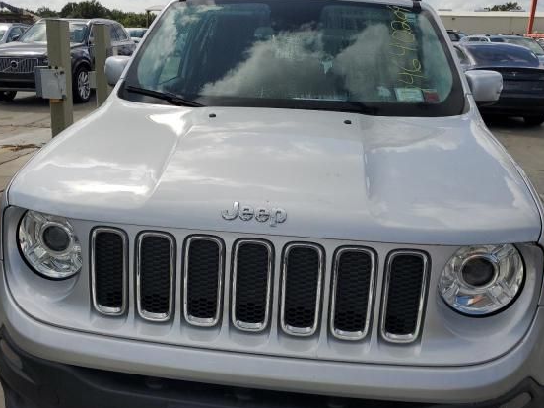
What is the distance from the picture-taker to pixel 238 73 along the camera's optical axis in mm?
3077

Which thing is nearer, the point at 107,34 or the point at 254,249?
the point at 254,249

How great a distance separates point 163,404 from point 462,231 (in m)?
1.03

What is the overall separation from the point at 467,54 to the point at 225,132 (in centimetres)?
1079

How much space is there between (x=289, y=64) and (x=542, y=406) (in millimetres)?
1993

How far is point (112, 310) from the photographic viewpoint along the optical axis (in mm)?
1890

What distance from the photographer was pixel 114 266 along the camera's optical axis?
189cm

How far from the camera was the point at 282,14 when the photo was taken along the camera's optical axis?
337cm

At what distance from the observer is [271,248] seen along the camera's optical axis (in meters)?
1.77

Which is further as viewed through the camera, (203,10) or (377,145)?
(203,10)

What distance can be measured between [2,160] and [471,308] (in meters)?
7.26

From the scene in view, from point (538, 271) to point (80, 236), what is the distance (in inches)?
55.9

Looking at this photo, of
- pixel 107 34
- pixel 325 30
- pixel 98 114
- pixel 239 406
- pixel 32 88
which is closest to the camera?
pixel 239 406

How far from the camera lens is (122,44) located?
1516cm

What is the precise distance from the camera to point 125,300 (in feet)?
6.15

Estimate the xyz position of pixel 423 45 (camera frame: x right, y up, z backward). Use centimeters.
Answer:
(83, 87, -329)

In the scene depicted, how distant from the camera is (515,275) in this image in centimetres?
186

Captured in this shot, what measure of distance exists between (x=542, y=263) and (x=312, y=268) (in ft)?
2.29

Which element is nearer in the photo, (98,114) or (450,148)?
(450,148)

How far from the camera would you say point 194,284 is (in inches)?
72.7

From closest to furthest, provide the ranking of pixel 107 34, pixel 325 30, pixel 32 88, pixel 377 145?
pixel 377 145, pixel 325 30, pixel 107 34, pixel 32 88

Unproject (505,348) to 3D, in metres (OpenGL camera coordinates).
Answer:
(0.68, -0.42, -1.78)

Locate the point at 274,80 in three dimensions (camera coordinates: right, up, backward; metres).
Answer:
(0.01, 0.63, -3.03)
